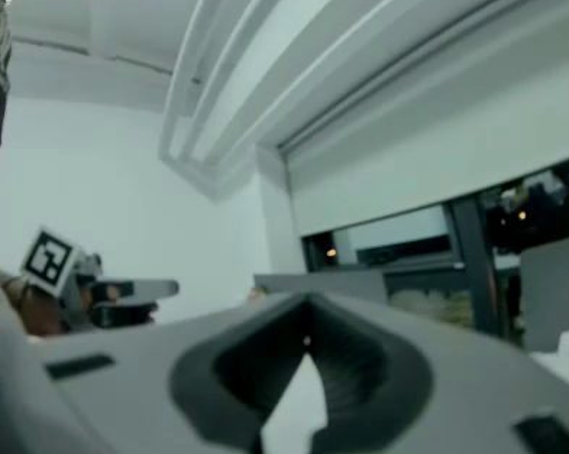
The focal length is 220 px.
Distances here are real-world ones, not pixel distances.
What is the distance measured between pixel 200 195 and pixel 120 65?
1757 millimetres

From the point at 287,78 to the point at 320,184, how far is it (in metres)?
0.604

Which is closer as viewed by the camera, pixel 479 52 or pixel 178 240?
pixel 479 52

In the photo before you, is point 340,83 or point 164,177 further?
point 164,177

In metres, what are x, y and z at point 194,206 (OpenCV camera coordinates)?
(-0.783, -0.167, 1.847)

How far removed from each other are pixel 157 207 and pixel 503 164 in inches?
82.38

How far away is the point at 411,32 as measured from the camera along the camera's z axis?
0.515m

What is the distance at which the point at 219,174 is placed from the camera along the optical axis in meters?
1.921

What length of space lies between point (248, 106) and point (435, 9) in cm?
109.6

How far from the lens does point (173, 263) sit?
5.450ft

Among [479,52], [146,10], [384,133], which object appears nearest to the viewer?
[479,52]

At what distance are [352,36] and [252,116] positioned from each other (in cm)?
83.2

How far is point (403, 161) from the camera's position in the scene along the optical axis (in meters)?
0.746

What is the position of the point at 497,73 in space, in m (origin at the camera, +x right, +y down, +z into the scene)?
(0.682, -0.469, 0.394)

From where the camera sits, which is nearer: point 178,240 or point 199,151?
point 178,240

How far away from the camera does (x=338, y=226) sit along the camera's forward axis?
1.068m

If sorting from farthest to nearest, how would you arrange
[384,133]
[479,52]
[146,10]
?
[146,10] → [384,133] → [479,52]

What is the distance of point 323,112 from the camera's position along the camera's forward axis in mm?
1032

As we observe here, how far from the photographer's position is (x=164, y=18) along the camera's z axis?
146.6cm

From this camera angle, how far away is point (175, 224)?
1.732 meters

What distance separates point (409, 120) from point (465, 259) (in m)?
0.563

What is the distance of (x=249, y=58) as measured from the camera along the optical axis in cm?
111.2

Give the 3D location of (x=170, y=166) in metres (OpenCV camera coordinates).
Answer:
(-1.025, -0.501, 1.792)
